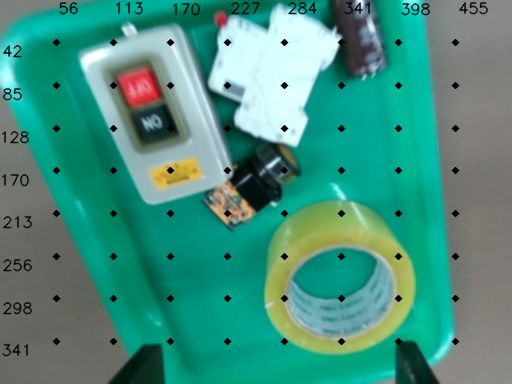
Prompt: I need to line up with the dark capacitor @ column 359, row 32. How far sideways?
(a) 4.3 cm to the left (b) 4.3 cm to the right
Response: b

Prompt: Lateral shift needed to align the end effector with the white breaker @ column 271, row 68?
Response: 1.1 cm to the left

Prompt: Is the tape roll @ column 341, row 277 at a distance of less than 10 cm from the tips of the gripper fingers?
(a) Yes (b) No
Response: b

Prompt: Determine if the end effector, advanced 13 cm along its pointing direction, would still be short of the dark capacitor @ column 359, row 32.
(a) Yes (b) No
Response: b

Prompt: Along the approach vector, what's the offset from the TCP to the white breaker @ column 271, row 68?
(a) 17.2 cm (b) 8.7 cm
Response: b

